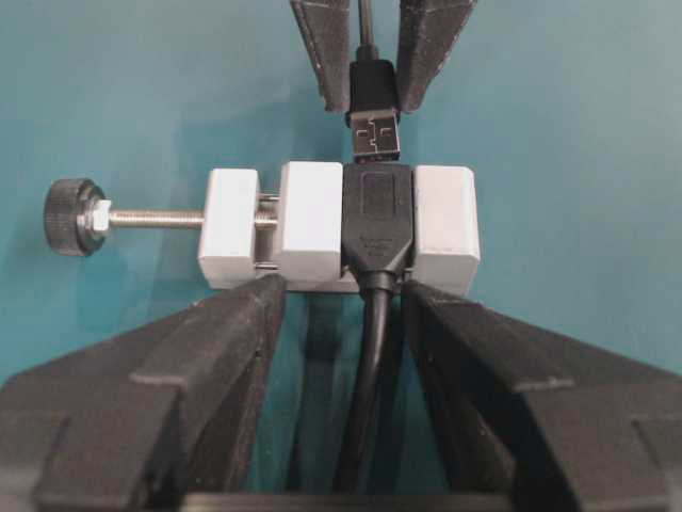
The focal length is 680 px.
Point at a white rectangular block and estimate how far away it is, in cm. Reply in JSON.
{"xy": [442, 226], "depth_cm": 14.7}
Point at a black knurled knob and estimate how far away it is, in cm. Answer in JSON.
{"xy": [75, 217], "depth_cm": 15.1}
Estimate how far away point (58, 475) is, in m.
0.06
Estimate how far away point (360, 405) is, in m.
0.14
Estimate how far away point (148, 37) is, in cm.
20.8
